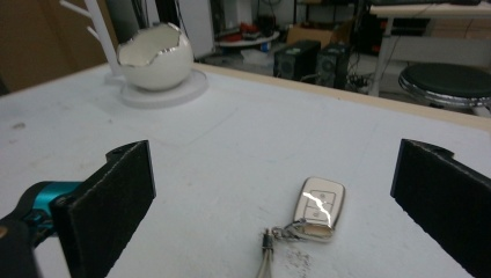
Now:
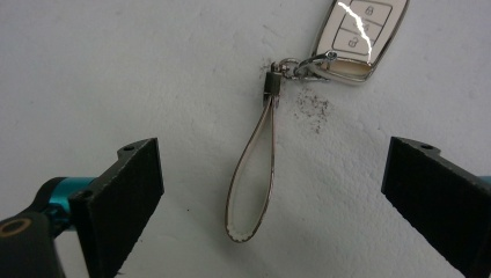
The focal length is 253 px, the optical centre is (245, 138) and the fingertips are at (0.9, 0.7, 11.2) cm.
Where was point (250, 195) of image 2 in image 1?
out of view
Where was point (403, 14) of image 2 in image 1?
[344, 197]
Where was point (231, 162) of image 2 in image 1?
out of view
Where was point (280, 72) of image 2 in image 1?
[272, 234]
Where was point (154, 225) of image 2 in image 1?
out of view
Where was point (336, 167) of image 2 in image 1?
out of view
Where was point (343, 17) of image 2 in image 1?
[307, 200]
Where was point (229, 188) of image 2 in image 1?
out of view
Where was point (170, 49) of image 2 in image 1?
[196, 223]
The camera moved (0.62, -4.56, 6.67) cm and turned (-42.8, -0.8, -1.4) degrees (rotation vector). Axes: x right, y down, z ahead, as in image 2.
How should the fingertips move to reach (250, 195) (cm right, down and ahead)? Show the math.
In image 1: out of view, so can't triangulate
Depth by eye: about 13.6 cm
Right of the camera = (x - centre x) * depth / focal length = (250 - 245) * 13.6 / 253 = 0.3 cm
Down from the camera = (y - centre y) * depth / focal length = (195 - 138) * 13.6 / 253 = 3.1 cm
Offset = (right, down, depth) - fingertips = (0.3, 3.1, 13.6) - (0.9, 0.7, 11.2) = (-0.6, 2.4, 2.4) cm
Would closing now pinch that exact spot? no
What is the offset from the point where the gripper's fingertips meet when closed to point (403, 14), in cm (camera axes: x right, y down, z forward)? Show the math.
In image 1: (344, 197)
Lens distortion: small
Without the rotation = (344, 197) rotated by (42.8, 0.8, 1.4) degrees = (361, -3)
Disparity in x = 361 - 403 = -42 px
Pixels from centre = 361 - 245 = 116 px
Depth = (focal length * move right - pixels from centre * move ahead) / disparity = (253 * 0.62 - 116 * 6.67) / (-42) = (156.86 - 773.72) / (-42) = -616.86 / (-42) = 14.7 cm
Right of the camera: about 9.3 cm
Down from the camera: about -7.3 cm
Offset = (right, down, depth) - fingertips = (9.3, -7.3, 14.7) - (0.9, 0.7, 11.2) = (8.4, -8.0, 3.5) cm
Would closing now pinch that exact spot? no
